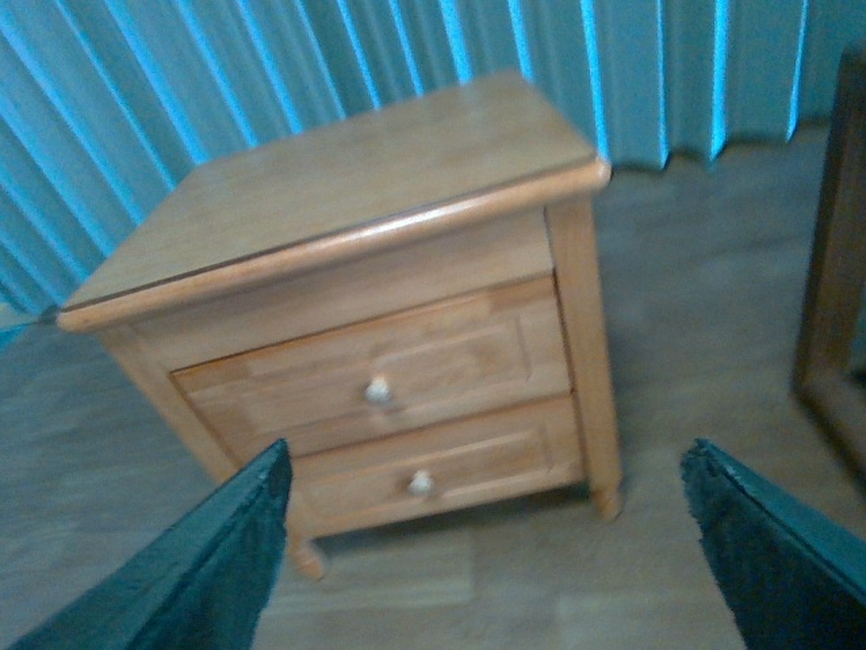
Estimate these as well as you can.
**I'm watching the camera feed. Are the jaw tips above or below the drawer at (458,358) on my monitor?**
below

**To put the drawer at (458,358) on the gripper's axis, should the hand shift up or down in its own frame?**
down

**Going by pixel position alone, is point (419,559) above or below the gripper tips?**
below

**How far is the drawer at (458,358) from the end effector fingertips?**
41.5 cm

